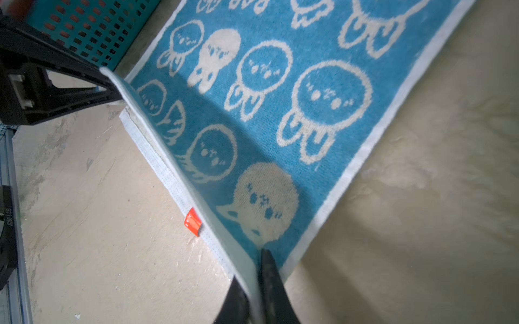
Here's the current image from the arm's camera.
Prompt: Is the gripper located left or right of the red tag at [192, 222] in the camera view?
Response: Right

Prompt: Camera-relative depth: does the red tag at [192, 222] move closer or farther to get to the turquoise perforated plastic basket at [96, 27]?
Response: Farther

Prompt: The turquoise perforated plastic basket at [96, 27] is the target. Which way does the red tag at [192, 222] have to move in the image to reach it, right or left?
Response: Left

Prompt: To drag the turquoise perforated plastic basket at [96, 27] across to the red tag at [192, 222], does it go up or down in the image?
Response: Down

